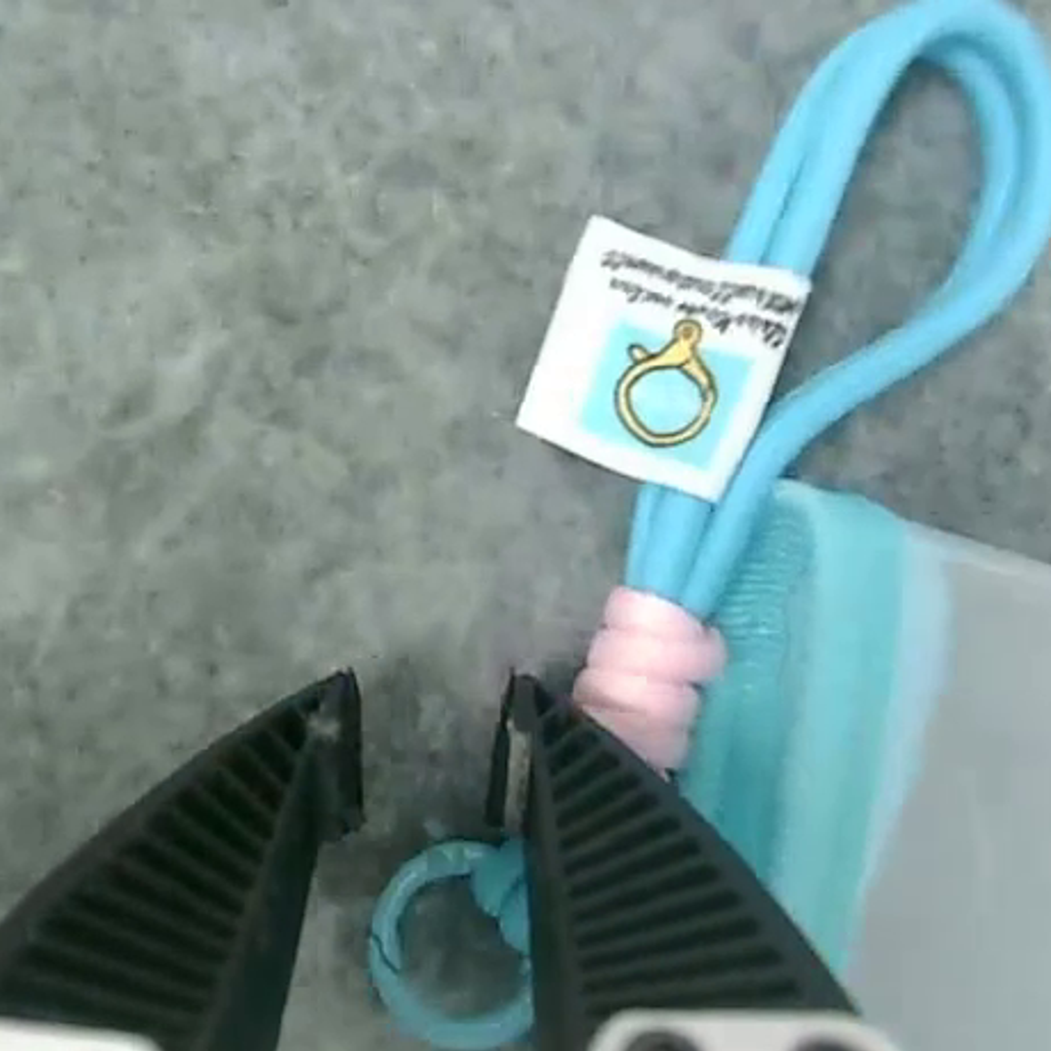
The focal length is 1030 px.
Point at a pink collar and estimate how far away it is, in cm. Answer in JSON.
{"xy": [645, 672], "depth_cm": 12.4}
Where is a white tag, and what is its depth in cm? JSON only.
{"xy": [661, 352], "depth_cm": 12.8}
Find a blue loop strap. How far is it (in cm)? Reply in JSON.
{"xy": [885, 275], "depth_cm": 14.1}
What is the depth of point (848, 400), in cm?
13.1
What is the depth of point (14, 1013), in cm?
7.7
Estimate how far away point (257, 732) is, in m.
0.112
